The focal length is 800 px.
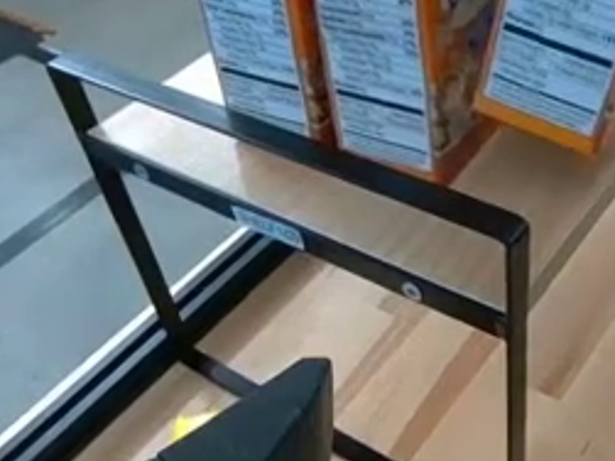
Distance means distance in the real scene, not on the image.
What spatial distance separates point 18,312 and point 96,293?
0.164 meters

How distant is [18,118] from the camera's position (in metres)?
2.396

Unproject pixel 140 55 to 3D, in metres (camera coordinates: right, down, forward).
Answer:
(-0.501, -0.539, 2.573)

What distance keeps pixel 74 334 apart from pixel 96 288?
0.441 ft

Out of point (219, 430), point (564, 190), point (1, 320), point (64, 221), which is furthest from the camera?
point (64, 221)

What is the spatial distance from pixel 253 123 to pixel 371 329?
0.633ft

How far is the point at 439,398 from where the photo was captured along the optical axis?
385 mm

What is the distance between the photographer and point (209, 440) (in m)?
0.080

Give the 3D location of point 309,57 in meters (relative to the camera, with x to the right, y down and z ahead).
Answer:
(0.002, -0.057, 0.268)

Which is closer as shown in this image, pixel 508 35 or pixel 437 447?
pixel 508 35

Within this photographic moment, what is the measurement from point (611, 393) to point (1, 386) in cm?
147.0

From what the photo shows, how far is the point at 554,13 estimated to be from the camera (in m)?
0.218

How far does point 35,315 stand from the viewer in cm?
175.6

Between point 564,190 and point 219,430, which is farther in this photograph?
point 564,190

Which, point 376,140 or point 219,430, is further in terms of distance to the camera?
point 376,140

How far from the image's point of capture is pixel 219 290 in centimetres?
45.0

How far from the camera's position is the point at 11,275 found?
1.871 meters

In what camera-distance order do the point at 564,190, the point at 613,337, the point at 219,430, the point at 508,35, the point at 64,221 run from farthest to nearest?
the point at 64,221 > the point at 613,337 > the point at 564,190 > the point at 508,35 > the point at 219,430

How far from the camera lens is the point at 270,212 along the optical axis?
280mm

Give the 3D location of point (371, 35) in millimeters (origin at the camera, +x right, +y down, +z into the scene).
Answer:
(20, -59, 244)

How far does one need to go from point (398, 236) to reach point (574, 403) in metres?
0.167

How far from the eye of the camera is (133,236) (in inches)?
14.93

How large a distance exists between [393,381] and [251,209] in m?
0.153
